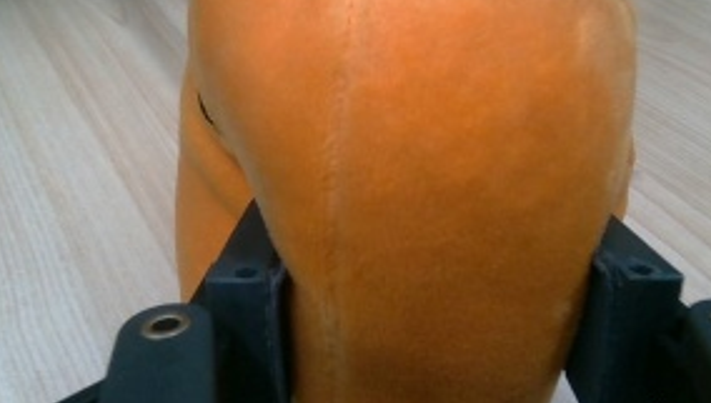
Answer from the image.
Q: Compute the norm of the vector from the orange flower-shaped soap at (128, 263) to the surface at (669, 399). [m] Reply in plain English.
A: This photo doesn't show any orange flower-shaped soap.
Q: The surface at (567, 314) to the surface at (271, 156), how far (m)? Reply in plain English.
A: I'd say 0.048m.
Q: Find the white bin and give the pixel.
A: I don't see the white bin anywhere in the frame.
Q: Which one is closer to the lens, the tabletop at (6, 198) or the surface at (286, 314), in this image? Reply in plain English.
A: The surface at (286, 314), by the look of it.
Q: Guess how far the surface at (677, 63) is from the lens. [m] Reply in plain English.
A: Looks like 0.271m.
